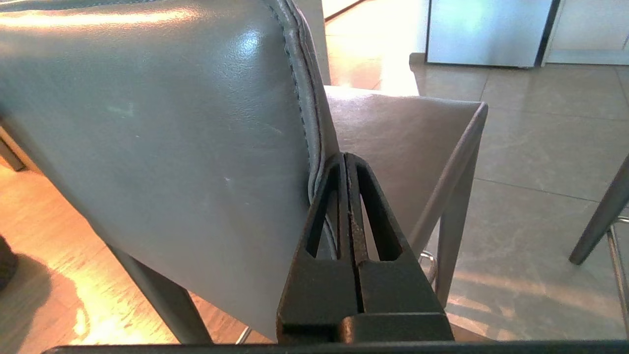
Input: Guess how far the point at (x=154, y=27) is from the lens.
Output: 12.3 cm
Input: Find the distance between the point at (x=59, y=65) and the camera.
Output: 16.1 cm
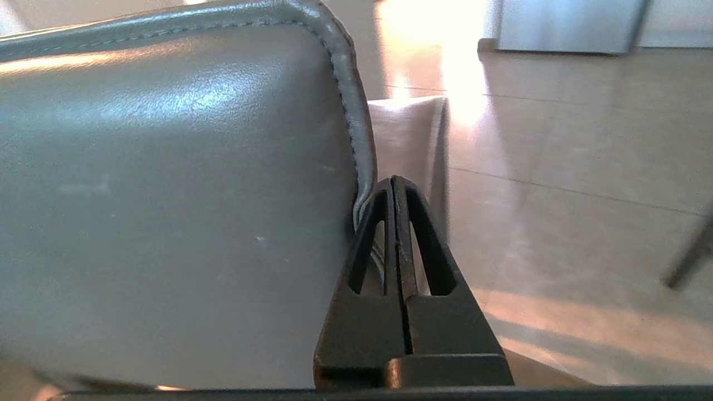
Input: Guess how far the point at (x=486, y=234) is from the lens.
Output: 107.4 cm
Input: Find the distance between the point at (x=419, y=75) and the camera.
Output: 205.4 cm
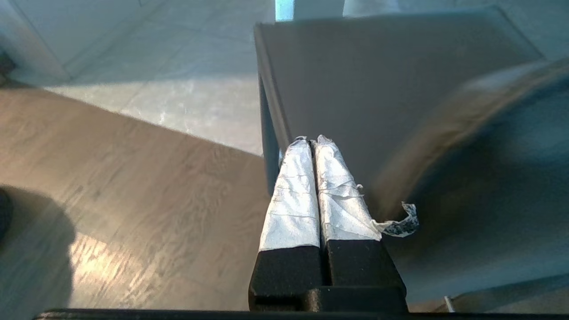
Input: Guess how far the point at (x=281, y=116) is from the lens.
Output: 34.4 cm
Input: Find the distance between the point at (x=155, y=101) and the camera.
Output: 115.9 cm
